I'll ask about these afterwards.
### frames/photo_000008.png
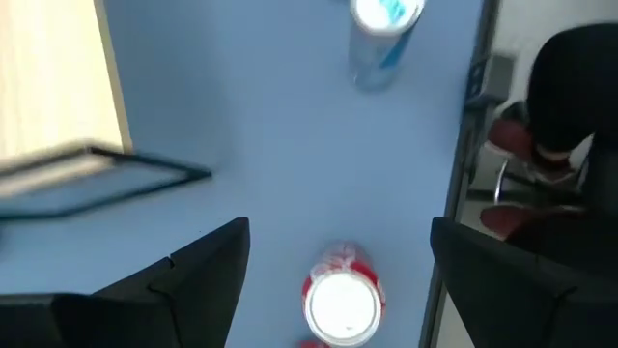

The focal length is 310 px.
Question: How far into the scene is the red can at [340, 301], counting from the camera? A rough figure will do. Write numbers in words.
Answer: twenty-four centimetres

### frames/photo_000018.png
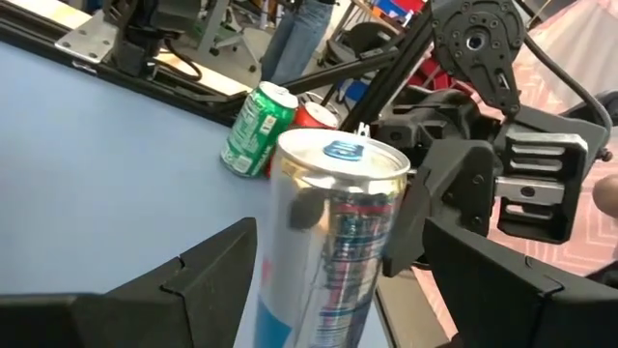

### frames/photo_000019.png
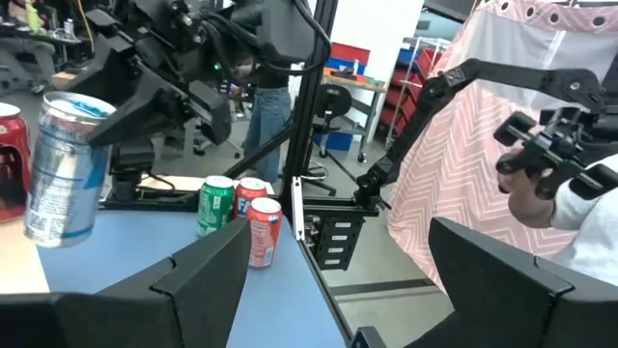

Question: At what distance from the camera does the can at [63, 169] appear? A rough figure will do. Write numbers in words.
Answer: twenty-seven centimetres

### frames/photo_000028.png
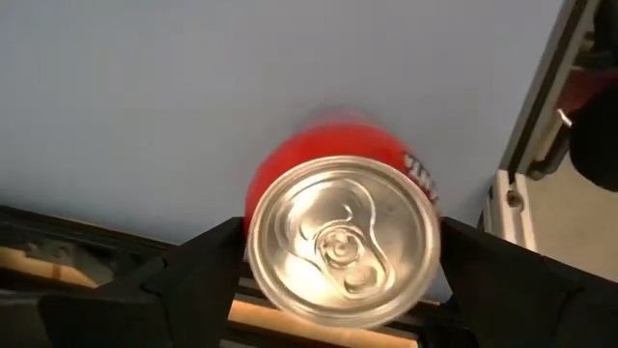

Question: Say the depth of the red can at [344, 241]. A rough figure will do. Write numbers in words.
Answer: eight centimetres

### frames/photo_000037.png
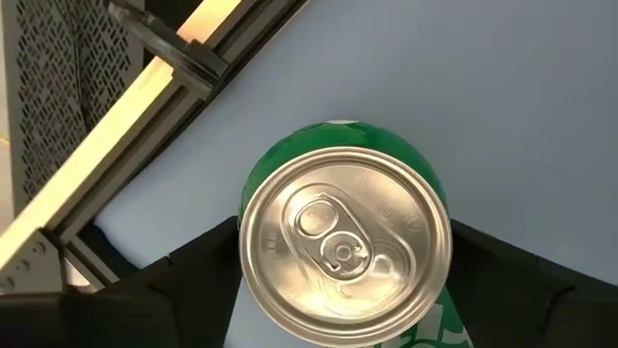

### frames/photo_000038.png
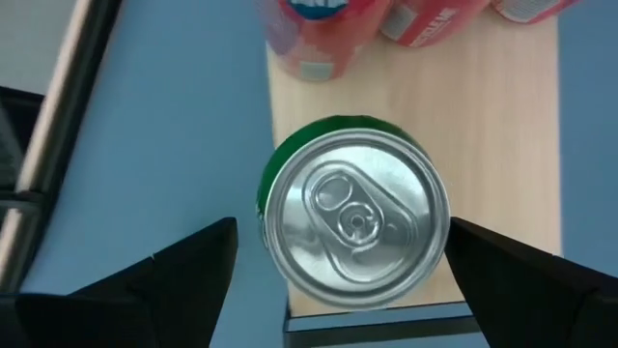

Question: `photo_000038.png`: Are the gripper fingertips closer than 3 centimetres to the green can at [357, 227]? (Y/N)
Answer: Y

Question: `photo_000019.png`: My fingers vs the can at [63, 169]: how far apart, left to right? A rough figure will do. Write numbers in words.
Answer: left: twenty-three centimetres

